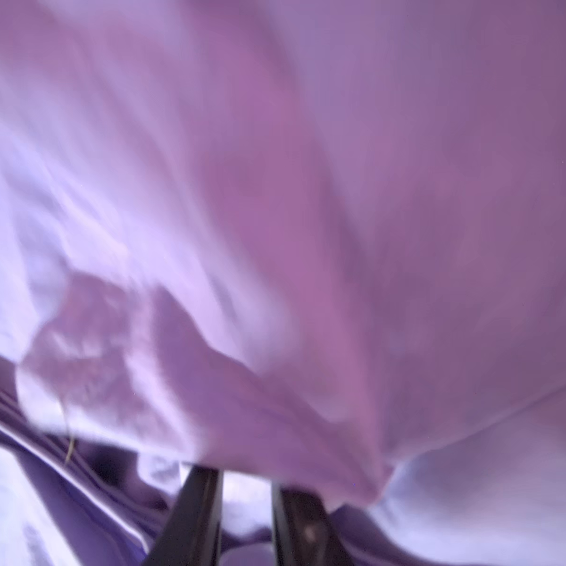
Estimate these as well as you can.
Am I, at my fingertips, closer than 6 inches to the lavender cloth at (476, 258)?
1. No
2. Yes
2
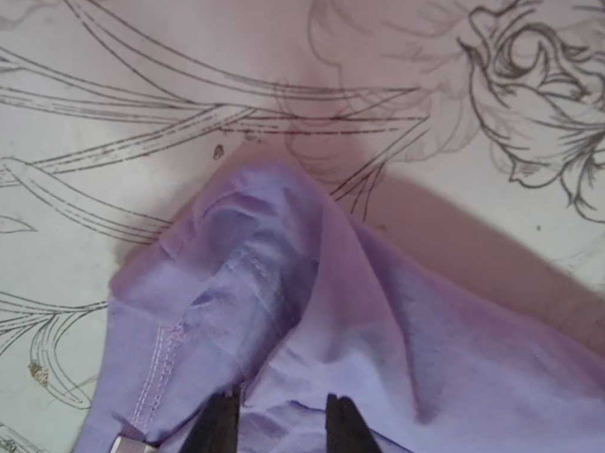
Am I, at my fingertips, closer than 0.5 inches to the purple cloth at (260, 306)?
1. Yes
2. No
2
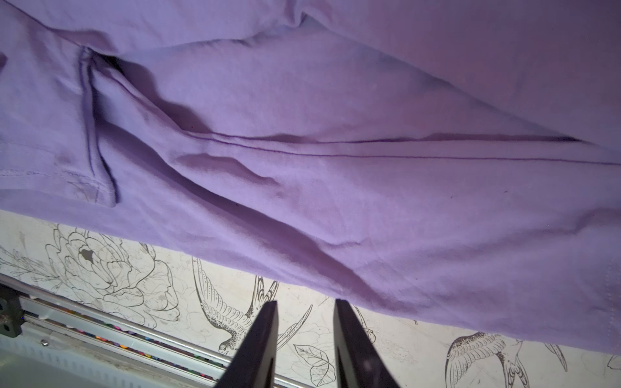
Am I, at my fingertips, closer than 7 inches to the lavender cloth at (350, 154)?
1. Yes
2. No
1
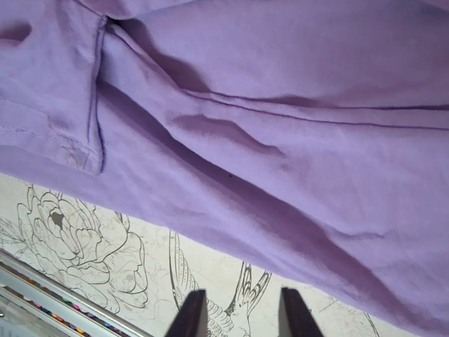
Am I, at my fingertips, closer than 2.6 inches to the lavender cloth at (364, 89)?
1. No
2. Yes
1
